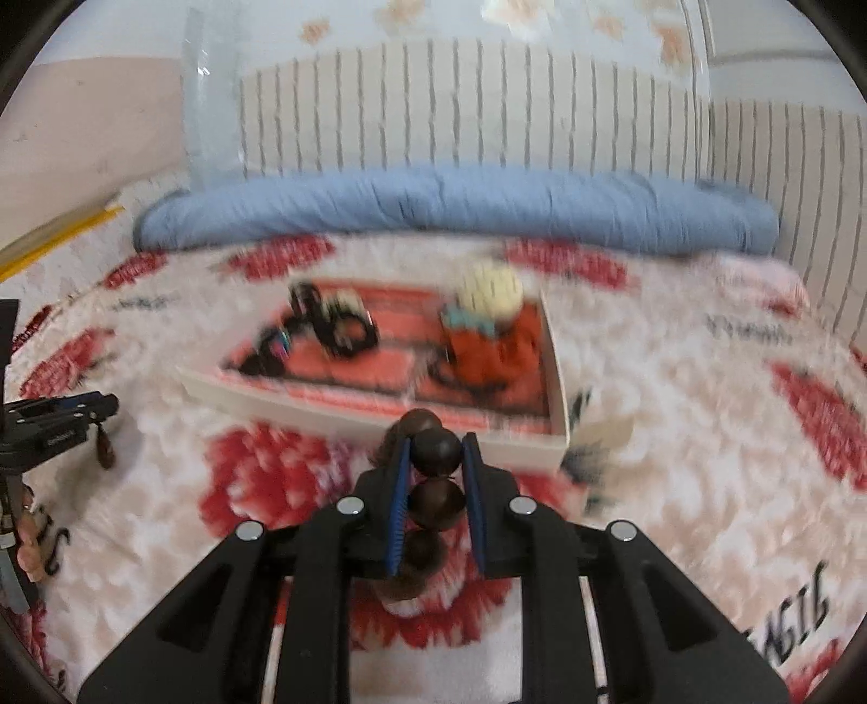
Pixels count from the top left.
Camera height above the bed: 18.6 cm
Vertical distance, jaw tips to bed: 8.2 cm
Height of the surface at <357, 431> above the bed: 1.6 cm
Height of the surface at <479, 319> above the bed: 5.0 cm
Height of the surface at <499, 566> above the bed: 11.2 cm
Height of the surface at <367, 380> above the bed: 0.0 cm
